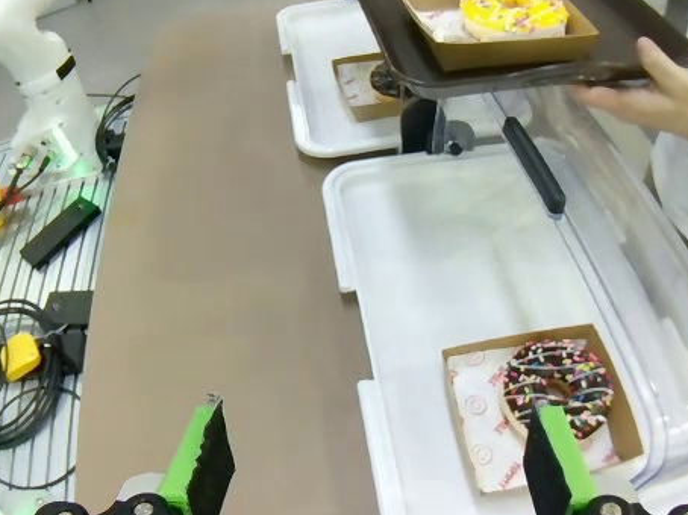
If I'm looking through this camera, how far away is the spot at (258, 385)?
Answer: 19.1 inches
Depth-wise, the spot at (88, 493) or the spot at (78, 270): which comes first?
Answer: The spot at (88, 493)
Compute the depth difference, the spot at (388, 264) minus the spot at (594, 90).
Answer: 5.1 inches
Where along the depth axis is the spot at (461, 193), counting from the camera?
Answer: 24.0 inches
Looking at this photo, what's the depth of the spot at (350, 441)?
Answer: 17.5 inches
